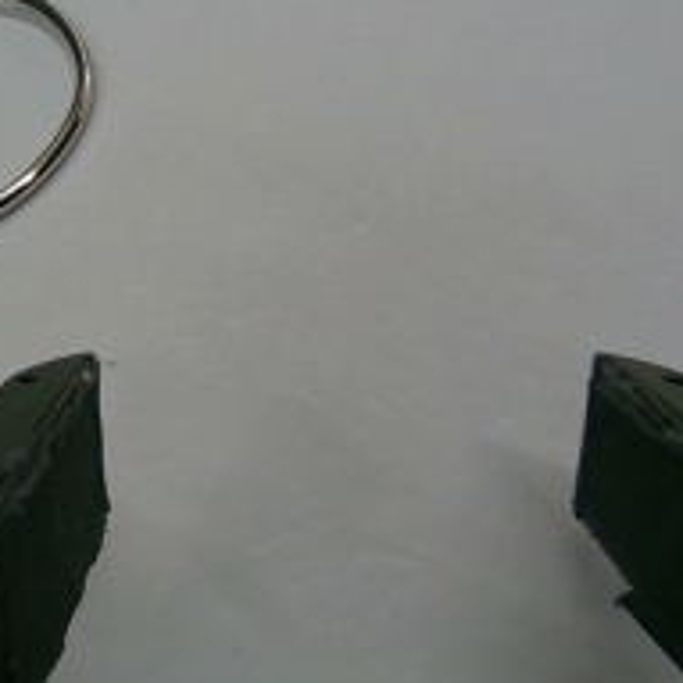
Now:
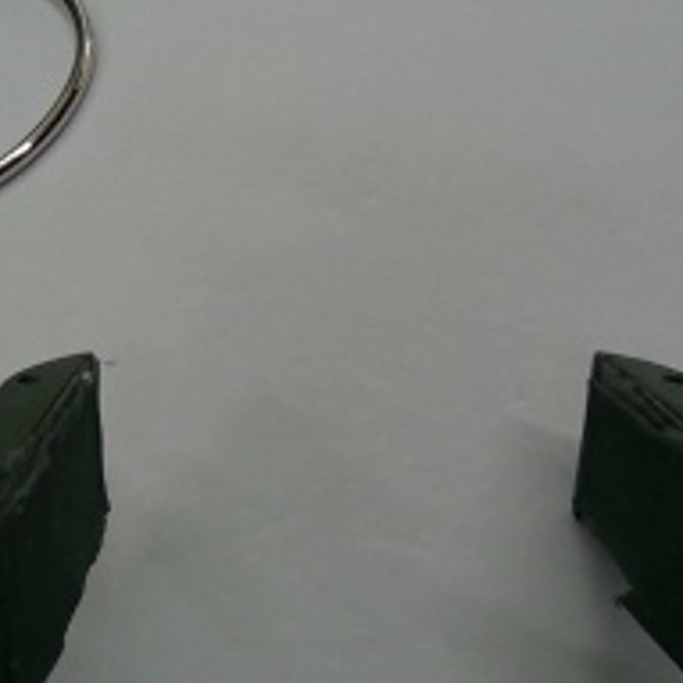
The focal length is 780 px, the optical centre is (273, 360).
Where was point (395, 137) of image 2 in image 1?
[384, 164]
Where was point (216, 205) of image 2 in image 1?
[213, 232]
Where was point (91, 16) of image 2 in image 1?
[90, 49]
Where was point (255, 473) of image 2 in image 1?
[255, 490]
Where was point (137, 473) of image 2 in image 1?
[142, 492]
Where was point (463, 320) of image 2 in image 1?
[452, 340]
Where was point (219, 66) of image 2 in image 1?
[215, 96]
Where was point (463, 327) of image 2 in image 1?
[452, 347]
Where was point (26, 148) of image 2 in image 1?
[30, 177]
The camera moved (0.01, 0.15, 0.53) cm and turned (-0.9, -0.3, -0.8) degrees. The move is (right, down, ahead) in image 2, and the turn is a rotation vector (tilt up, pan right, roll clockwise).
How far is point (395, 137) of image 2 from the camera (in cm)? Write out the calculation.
Match in image 1: (384, 164)
Lens distortion: small
Corrected for the turn = (384, 164) rotated by (0.9, 0.3, 0.8) degrees = (391, 152)
Disparity in y = 152 - 137 = 15 px
Pixels from centre = 152 - 360 = -208 px
Depth = (focal length * move down - pixels from centre * move ahead) / disparity = (780 * 0.15 - (-208) * 0.53) / 15 = (117 - (-110.24)) / 15 = 227.24 / 15 = 15.1 cm
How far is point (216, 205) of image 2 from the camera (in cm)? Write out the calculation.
Match in image 1: (213, 232)
Lens distortion: small
Corrected for the turn = (213, 232) rotated by (0.9, 0.3, 0.8) degrees = (219, 219)
Disparity in y = 219 - 205 = 14 px
Pixels from centre = 219 - 360 = -141 px
Depth = (focal length * move down - pixels from centre * move ahead) / disparity = (780 * 0.15 - (-141) * 0.53) / 14 = (117 - (-74.73)) / 14 = 191.73 / 14 = 13.7 cm
